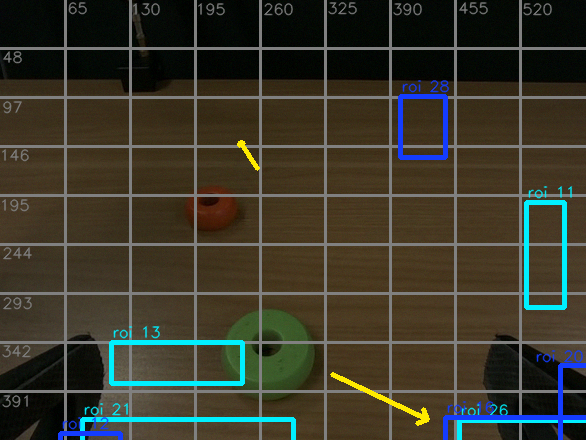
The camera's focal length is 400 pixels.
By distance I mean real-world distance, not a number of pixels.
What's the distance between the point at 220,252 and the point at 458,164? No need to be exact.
About 258 millimetres.

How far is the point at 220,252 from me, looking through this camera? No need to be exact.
About 313 millimetres.

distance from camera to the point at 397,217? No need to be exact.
About 345 millimetres.

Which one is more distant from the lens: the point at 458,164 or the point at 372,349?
The point at 458,164.

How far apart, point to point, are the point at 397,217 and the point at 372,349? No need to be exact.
About 133 millimetres.

